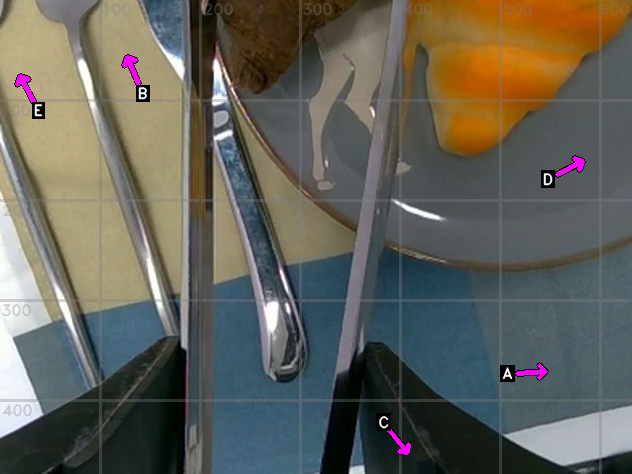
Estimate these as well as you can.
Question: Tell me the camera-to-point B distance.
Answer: 248 millimetres

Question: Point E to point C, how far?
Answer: 231 millimetres

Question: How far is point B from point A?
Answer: 213 millimetres

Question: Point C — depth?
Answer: 84 millimetres

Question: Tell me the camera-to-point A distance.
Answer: 264 millimetres

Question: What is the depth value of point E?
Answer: 250 millimetres

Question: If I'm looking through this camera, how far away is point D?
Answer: 239 millimetres

